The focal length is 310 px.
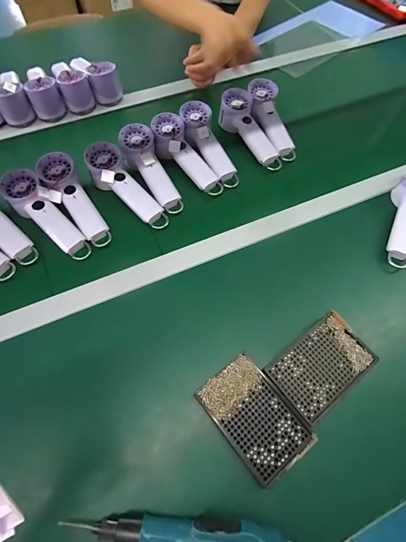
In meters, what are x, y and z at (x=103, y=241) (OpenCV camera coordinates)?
(-0.170, -0.051, 0.524)

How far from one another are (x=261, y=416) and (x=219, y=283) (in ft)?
0.734

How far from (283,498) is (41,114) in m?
0.989

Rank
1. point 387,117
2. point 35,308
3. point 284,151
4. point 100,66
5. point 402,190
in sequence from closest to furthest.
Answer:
point 35,308, point 402,190, point 284,151, point 100,66, point 387,117

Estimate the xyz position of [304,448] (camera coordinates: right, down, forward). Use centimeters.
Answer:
(12.5, 21.8, 37.6)

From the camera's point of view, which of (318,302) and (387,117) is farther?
(387,117)

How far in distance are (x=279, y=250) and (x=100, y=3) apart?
2.466 metres

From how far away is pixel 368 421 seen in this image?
0.624m

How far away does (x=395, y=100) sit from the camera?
108.9 cm

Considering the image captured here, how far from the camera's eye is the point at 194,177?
58.7 cm

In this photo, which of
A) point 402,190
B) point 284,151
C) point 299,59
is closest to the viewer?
point 402,190

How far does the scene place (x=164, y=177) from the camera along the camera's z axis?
0.577m

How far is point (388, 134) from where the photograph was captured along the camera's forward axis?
3.935ft

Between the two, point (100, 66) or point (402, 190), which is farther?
point (100, 66)

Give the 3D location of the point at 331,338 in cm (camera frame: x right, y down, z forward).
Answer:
(18.5, 9.7, 44.1)

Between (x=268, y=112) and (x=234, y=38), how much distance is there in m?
0.145

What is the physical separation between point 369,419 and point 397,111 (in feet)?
3.600

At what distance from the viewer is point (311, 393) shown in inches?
16.07

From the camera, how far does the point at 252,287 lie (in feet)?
1.841

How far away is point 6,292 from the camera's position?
1.635 feet

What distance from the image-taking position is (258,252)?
0.547 metres

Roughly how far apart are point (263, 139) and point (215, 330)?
1.304 feet

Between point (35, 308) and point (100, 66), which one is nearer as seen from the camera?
point (35, 308)
